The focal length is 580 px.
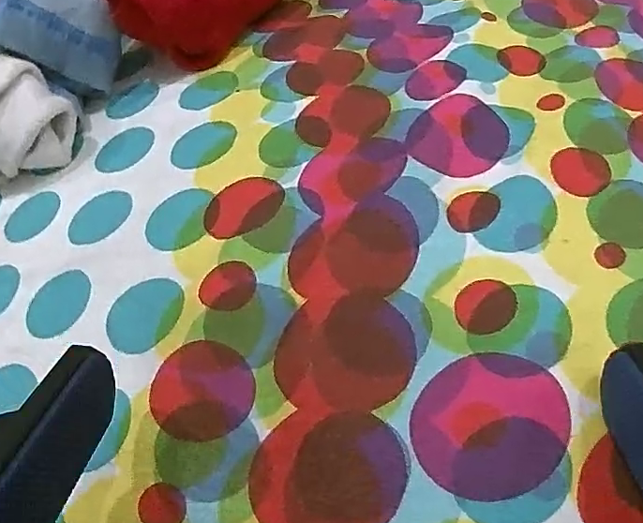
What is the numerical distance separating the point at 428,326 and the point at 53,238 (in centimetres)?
12.8

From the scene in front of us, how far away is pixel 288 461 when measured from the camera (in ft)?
0.397

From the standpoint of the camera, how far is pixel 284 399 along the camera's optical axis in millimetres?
130

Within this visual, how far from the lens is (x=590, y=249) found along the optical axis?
0.136 meters

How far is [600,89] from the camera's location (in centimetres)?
17.0

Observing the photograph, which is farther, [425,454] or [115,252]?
[115,252]

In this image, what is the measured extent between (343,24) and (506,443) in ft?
0.600

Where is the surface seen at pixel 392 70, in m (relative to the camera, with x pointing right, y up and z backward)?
(0.025, 0.069, -0.200)

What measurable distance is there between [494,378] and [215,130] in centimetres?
13.1

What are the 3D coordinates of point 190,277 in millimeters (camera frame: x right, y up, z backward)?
(-36, -5, -159)

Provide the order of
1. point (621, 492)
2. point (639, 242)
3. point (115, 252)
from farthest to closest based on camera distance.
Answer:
point (115, 252)
point (639, 242)
point (621, 492)

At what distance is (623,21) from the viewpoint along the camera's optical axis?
192mm

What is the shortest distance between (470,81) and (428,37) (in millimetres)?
36

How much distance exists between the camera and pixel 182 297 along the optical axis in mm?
155

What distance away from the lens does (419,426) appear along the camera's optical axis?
11.9cm

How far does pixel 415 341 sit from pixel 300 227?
0.161ft

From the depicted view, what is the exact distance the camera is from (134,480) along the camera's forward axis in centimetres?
12.4

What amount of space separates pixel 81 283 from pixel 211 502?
8.3 cm

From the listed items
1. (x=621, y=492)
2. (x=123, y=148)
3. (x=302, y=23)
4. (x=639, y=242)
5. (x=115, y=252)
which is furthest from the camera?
(x=302, y=23)

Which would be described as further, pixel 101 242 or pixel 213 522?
pixel 101 242

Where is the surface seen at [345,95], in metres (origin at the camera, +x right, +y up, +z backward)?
(0.008, 0.058, -0.197)

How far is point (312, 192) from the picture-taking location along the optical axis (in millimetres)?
169

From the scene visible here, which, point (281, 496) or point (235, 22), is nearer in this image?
point (281, 496)
